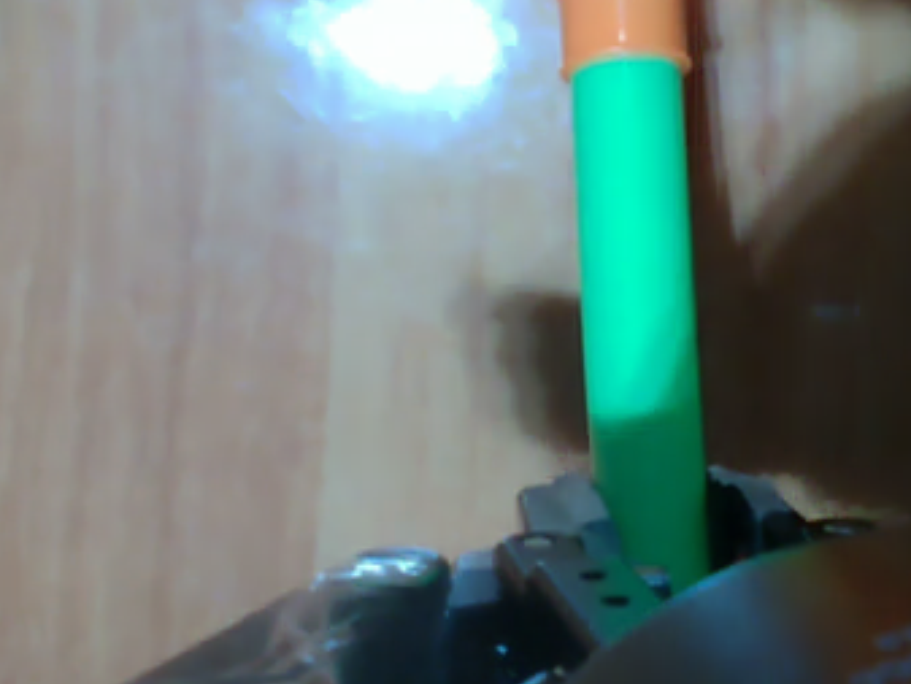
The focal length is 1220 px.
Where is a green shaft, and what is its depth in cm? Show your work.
Pixel: (628, 120)
Endpoints: (585, 327), (693, 321)
Span in the image = √((693 − 585)² + (327 − 321)²) = 108 px
Physical span ≈ 1.6 cm
Distance = focal length × physical span / span in the image = 1220 × 1.6 / 108 = 18.1 cm
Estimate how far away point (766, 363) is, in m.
0.270
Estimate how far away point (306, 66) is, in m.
0.272
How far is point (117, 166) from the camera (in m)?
0.282
